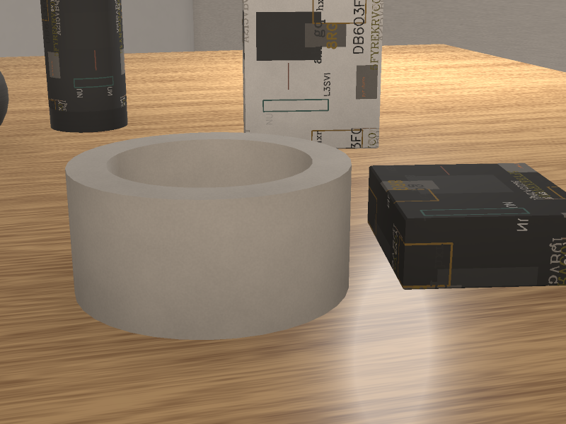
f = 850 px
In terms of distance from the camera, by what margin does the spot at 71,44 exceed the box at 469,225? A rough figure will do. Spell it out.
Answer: twenty-seven centimetres
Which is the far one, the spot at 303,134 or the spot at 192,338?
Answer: the spot at 303,134
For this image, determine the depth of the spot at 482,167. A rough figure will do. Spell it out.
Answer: thirty-nine centimetres
